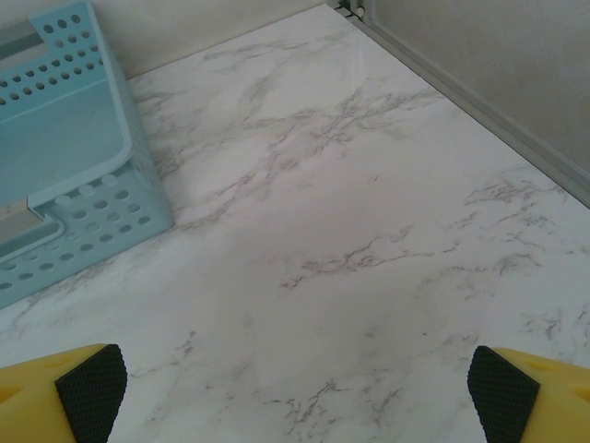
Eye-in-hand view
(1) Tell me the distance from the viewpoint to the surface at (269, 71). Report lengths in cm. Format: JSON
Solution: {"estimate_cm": 39}
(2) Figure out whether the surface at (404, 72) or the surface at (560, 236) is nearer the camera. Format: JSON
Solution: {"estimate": "surface at (560, 236)"}
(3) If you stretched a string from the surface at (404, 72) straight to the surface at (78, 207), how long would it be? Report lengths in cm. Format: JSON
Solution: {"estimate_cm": 30}
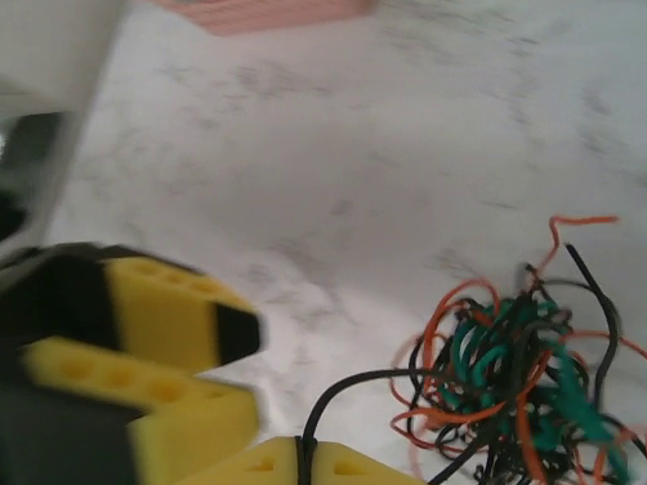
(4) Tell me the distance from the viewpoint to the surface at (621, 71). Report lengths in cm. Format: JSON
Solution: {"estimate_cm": 25}
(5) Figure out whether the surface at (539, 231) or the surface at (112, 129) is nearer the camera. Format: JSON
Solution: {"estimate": "surface at (539, 231)"}
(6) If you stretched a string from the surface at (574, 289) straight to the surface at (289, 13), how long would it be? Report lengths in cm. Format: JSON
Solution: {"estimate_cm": 28}
